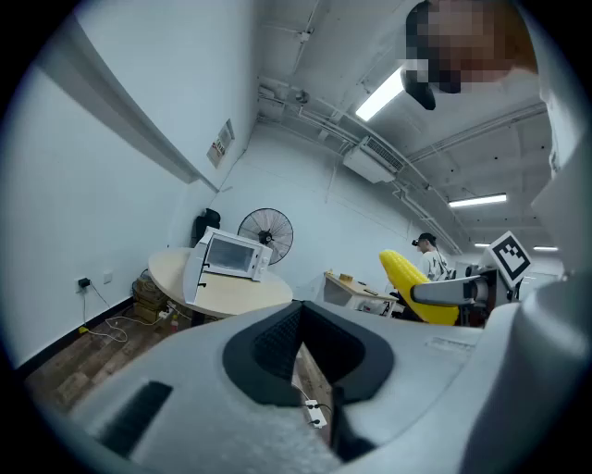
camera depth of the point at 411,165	6.2 feet
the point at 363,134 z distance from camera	7.0 feet
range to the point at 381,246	10.0 feet
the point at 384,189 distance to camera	9.9 feet
